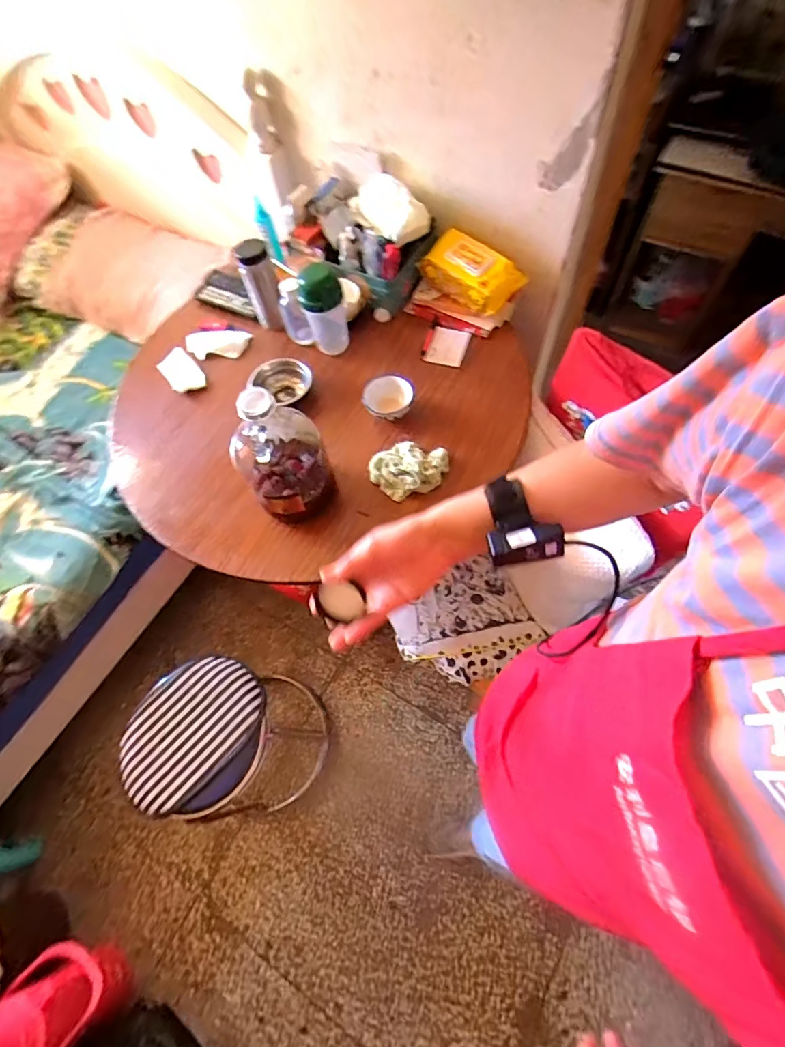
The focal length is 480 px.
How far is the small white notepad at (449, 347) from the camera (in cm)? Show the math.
Edges: (424, 342), (466, 351)
Real size ~ 9.6 cm
Size in the image = sqrt((466 - 424)**2 + (351 - 342)**2) = 43 px
Depth = focal length * real size / size in the image = 480 * 9.6 / 43 = 107.2 cm
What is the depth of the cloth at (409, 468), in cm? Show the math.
Edges: (367, 469), (449, 469)
Real size ~ 15.6 cm
Size in the image = 449 - 367 = 82 px
Depth = focal length * real size / size in the image = 480 * 15.6 / 82 = 91.3 cm
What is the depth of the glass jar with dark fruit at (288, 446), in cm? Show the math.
Edges: (239, 394), (320, 509)
Real size ~ 23.2 cm
Size in the image = sqrt((320 - 239)**2 + (509 - 394)**2) = 141 px
Depth = focal length * real size / size in the image = 480 * 23.2 / 141 = 79.0 cm
